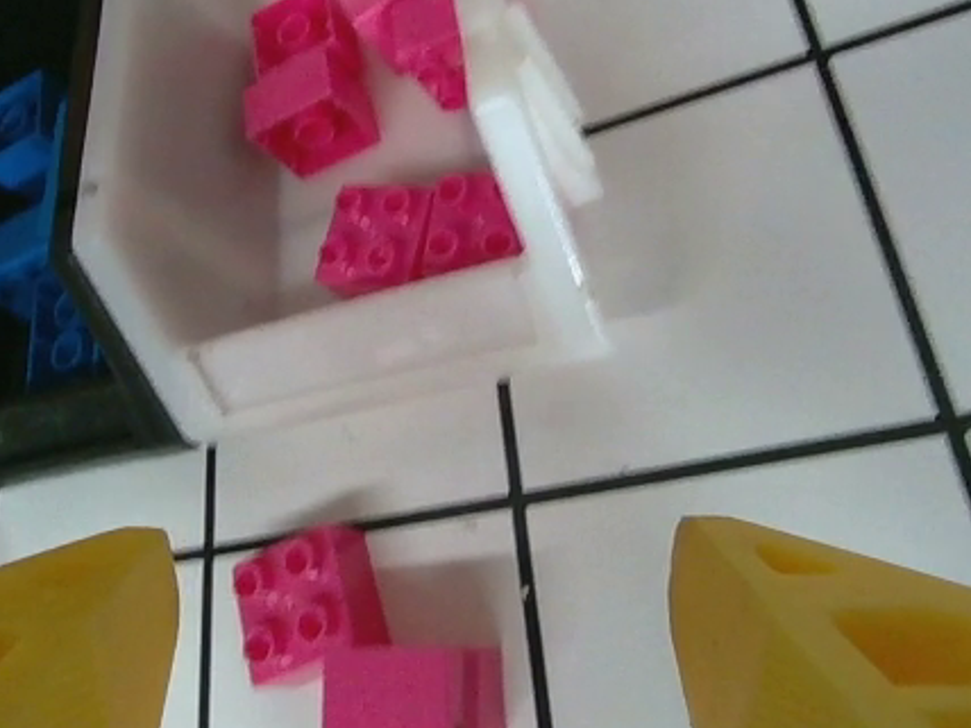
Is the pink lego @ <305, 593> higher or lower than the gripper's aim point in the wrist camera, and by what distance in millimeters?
down: 108

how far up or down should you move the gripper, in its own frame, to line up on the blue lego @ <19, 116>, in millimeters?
down: 35

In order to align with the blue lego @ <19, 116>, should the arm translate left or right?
left

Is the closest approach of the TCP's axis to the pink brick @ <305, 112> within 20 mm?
No.

